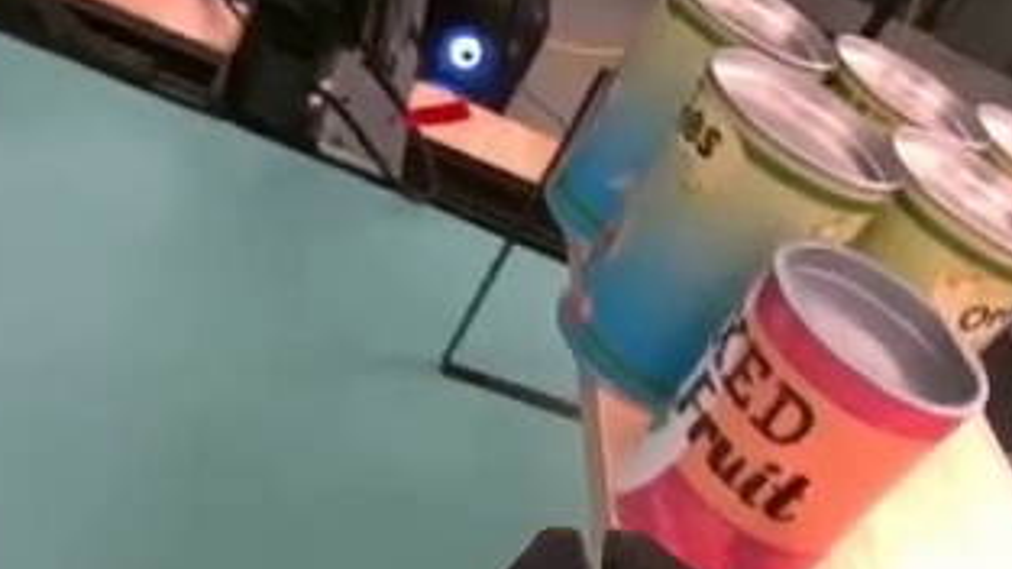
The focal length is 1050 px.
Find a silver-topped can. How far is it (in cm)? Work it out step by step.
Pixel: (774, 169)
Edge pixels: (633, 400), (823, 91)
Size in pixels = √((823 − 633)² + (400 − 91)²) = 363 px
True size ≈ 11.1 cm
Distance = focal length × true size ÷ size in pixels = 1050 × 11.1 ÷ 363 = 32.1 cm
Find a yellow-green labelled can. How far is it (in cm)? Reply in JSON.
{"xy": [968, 240], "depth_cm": 30.9}
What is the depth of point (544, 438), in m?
0.551
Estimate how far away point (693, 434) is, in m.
0.276
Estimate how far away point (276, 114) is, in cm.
61.7
